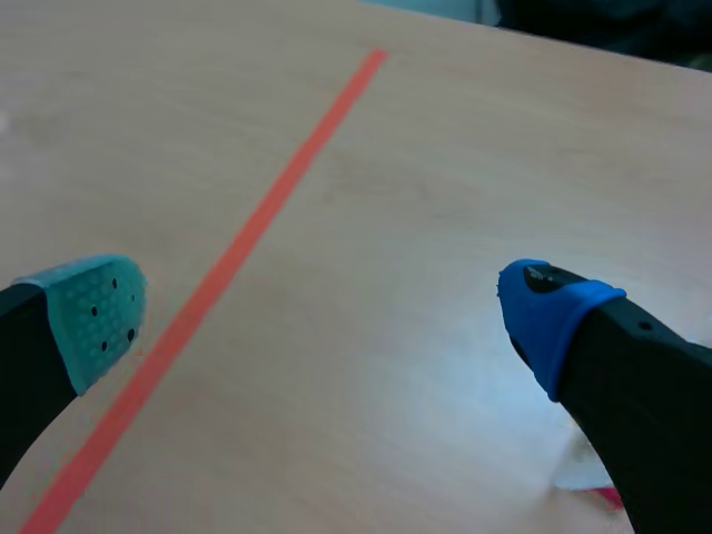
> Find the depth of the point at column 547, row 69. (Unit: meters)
0.483 m
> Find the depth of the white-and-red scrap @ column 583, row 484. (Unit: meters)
0.263 m
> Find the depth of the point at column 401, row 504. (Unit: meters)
0.261 m
